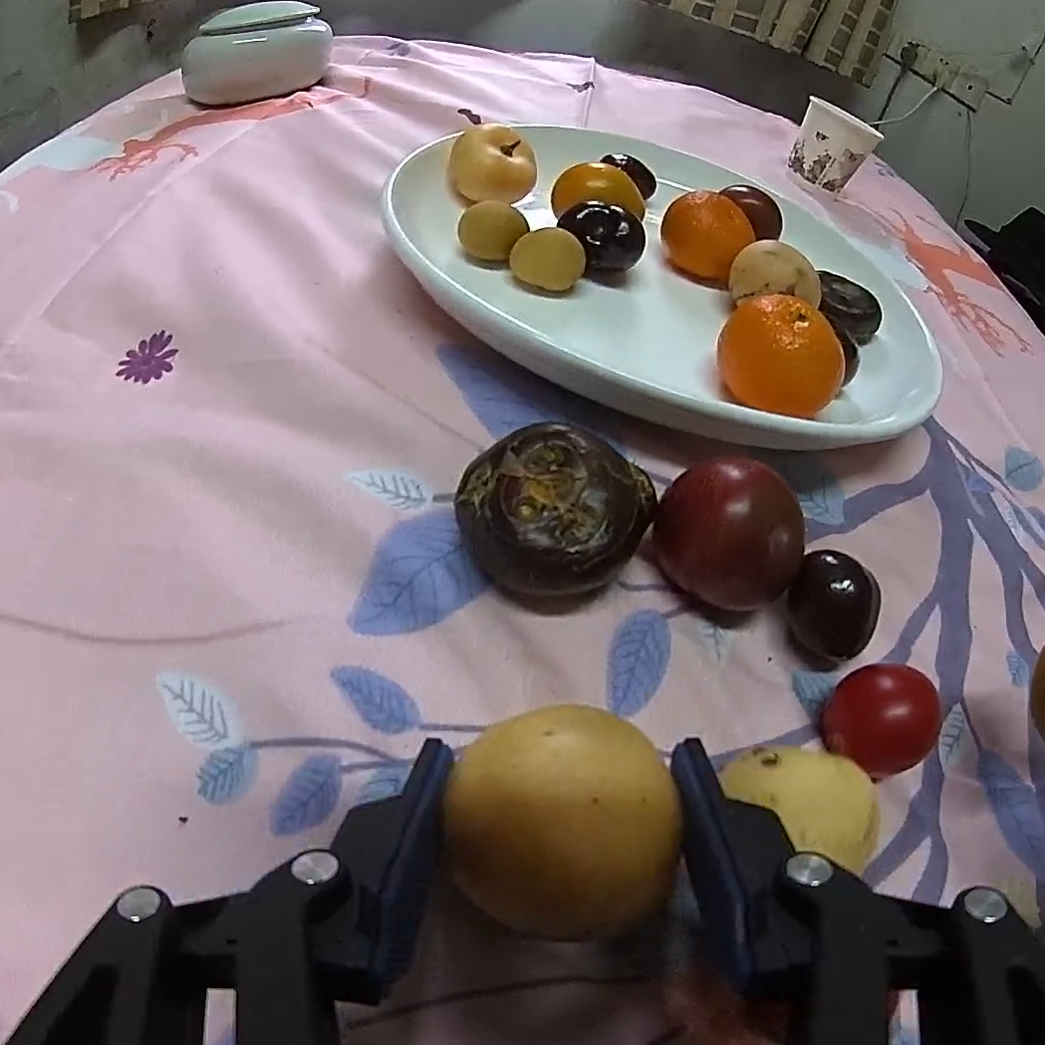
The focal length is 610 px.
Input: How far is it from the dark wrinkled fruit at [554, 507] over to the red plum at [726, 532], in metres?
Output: 0.040 m
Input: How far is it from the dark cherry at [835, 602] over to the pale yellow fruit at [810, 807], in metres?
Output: 0.061 m
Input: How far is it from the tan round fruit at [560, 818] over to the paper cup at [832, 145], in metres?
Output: 0.541 m
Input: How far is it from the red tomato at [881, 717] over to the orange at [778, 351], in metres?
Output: 0.120 m
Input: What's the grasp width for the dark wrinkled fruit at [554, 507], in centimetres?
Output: 4.5 cm
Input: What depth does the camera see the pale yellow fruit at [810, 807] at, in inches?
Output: 4.3 in
